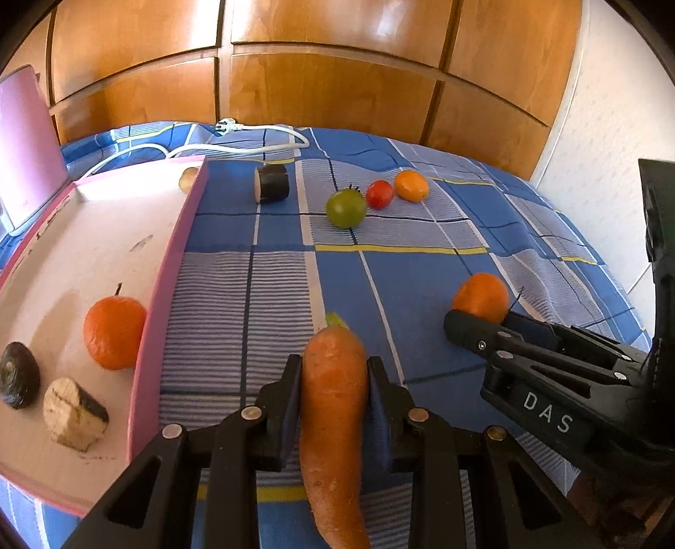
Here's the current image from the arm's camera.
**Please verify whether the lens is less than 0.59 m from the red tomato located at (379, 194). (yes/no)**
Yes.

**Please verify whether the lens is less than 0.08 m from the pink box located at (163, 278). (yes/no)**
No.

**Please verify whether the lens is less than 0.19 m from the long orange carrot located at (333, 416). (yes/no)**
Yes.

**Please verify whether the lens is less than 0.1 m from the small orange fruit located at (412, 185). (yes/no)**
No.

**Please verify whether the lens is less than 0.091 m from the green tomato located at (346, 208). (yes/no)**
No.

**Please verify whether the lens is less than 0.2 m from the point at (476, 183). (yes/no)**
No.

